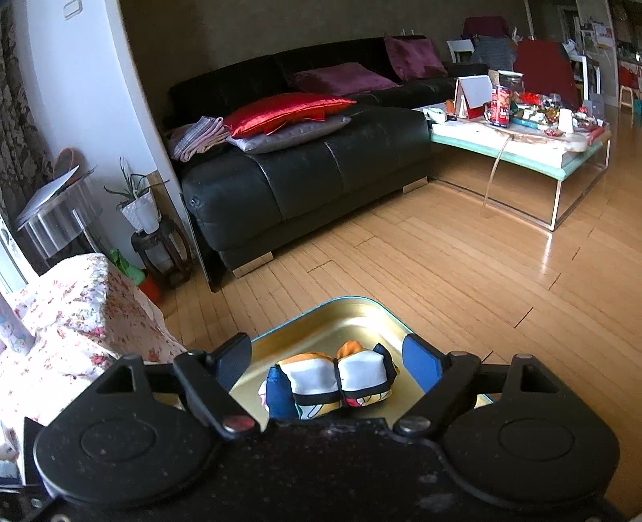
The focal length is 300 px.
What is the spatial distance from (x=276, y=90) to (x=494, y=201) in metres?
1.65

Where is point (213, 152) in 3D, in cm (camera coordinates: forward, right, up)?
(104.1, -44.1, 43.5)

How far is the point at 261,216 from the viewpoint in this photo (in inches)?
35.69

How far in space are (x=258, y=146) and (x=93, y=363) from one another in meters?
0.74

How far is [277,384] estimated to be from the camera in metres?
0.18

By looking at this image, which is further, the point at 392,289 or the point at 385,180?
the point at 385,180

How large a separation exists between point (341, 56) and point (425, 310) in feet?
7.28

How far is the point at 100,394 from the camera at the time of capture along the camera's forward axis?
2.28 inches

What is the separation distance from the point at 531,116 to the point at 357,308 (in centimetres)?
108.6

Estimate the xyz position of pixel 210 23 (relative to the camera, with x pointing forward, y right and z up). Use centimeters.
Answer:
(152.6, -85.2, 175.7)

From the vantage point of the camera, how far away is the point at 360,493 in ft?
0.14

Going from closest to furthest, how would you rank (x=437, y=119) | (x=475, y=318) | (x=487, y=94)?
1. (x=475, y=318)
2. (x=487, y=94)
3. (x=437, y=119)

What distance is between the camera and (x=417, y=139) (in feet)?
3.50

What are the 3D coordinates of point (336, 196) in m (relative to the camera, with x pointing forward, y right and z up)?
(1.016, 0.028, 0.236)

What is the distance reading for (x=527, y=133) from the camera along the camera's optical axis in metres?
0.76

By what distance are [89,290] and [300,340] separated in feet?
1.45

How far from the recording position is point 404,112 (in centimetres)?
106.2

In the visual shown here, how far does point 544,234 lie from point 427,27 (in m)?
2.86

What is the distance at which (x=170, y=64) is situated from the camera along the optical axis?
154.6cm

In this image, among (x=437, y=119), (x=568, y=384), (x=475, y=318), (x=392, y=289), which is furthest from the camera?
(x=437, y=119)

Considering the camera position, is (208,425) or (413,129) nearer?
(208,425)

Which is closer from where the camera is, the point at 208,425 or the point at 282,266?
the point at 208,425

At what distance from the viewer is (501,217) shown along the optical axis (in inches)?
36.68
